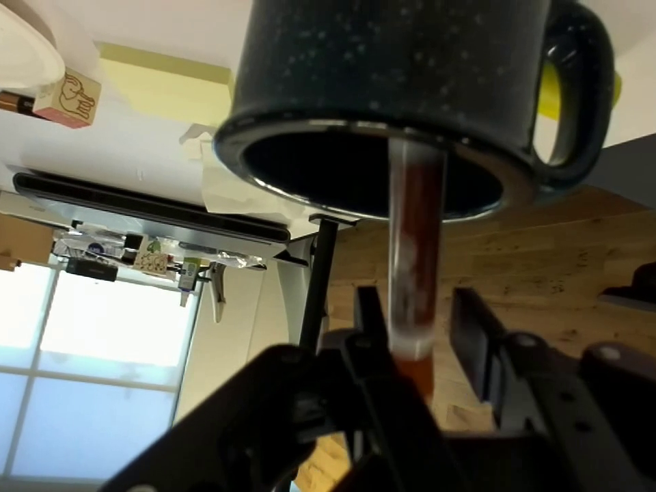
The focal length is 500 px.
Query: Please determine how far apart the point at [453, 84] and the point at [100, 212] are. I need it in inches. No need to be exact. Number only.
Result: 27
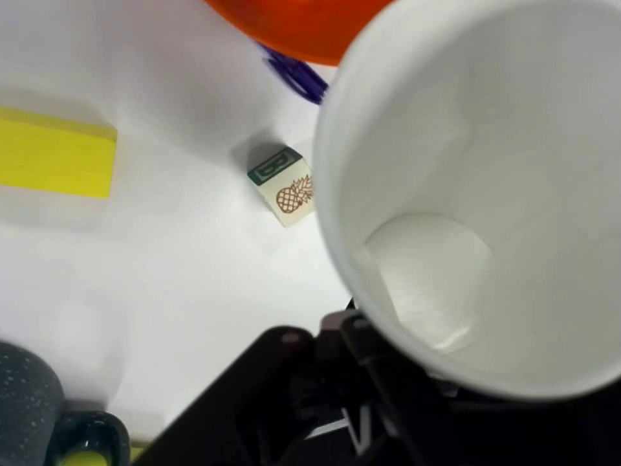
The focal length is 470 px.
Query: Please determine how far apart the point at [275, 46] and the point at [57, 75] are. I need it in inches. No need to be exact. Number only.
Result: 4
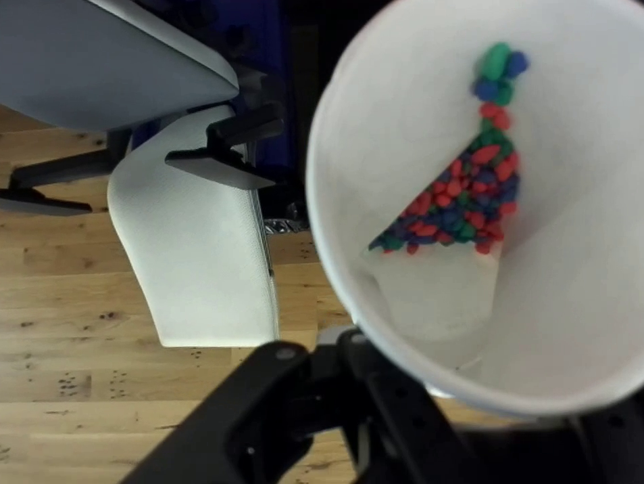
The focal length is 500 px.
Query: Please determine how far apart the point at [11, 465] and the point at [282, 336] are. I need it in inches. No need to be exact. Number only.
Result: 41
